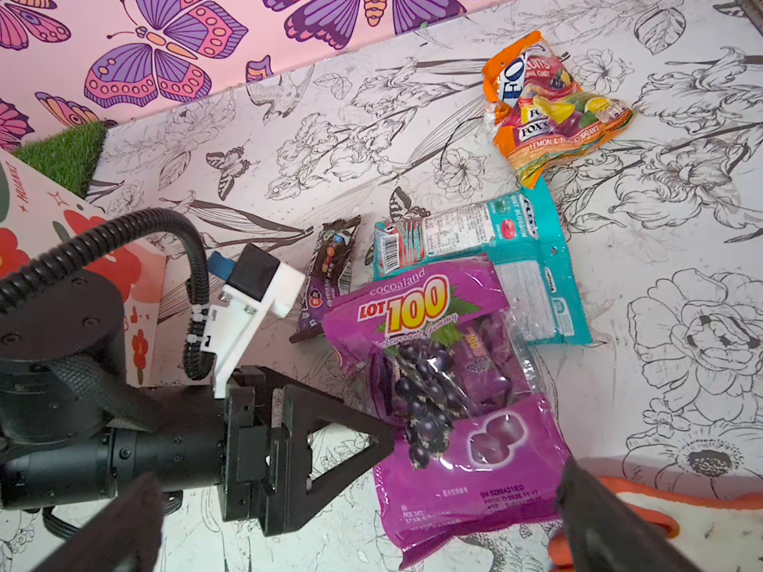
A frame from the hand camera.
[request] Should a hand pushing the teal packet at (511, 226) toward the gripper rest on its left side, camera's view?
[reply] No
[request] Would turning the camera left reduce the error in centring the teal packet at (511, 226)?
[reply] No
